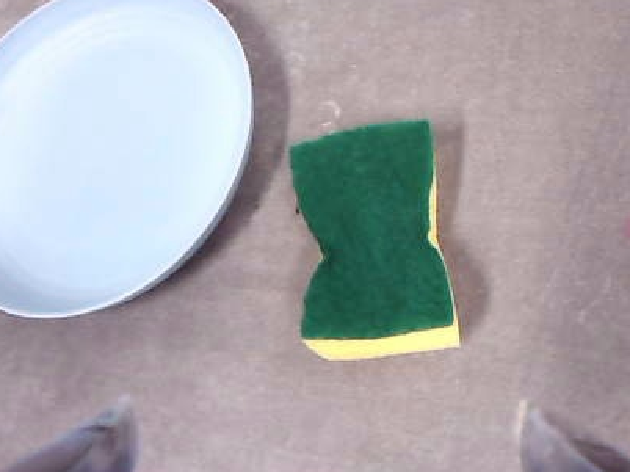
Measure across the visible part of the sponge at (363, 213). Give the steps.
Physical span: about 10.2 cm
Edges: (352, 131), (383, 355)
Span in pixels = sqrt((383 - 352)^2 + (355 - 131)^2) = 226 px
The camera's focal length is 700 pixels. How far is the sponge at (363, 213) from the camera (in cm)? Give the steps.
Distance = focal length * physical span / span in pixels = 700 * 10.2 / 226 = 31.6 cm
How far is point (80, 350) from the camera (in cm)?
37.7
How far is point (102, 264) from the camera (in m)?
0.381
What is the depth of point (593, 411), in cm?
29.2
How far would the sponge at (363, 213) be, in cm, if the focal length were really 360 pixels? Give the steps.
Distance = focal length * physical span / span in pixels = 360 * 10.2 / 226 = 16.2 cm
